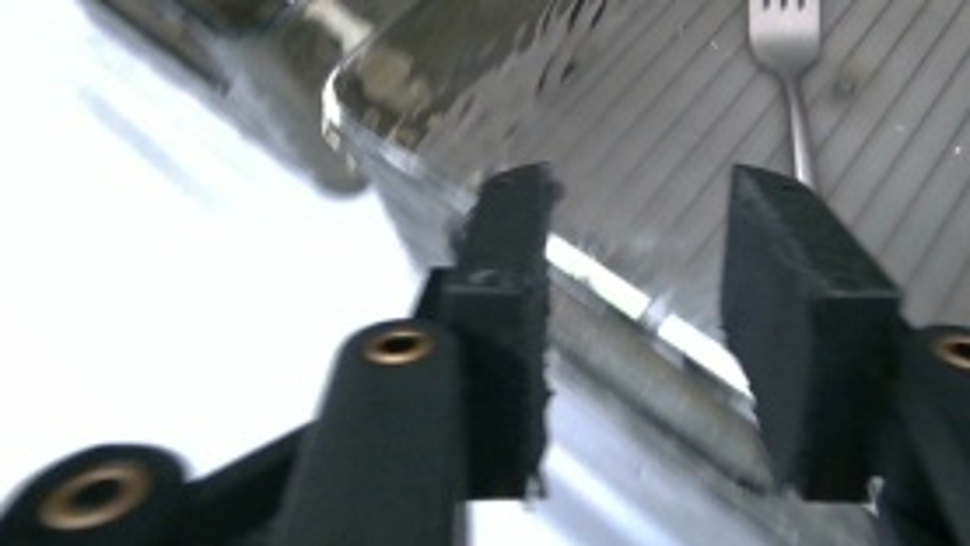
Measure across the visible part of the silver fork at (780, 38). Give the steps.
True size ~ 2.2 cm
Edges: (751, 38), (817, 38)
Size in pixels = 817 - 751 = 66 px
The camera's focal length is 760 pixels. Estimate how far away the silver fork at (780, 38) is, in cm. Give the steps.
Depth = focal length * true size / size in pixels = 760 * 2.2 / 66 = 25.3 cm
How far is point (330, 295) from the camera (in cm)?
21.9
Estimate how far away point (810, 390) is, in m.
0.073
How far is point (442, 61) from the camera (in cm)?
19.2
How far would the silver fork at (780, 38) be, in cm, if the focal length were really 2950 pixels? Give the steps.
Depth = focal length * true size / size in pixels = 2950 * 2.2 / 66 = 98.3 cm
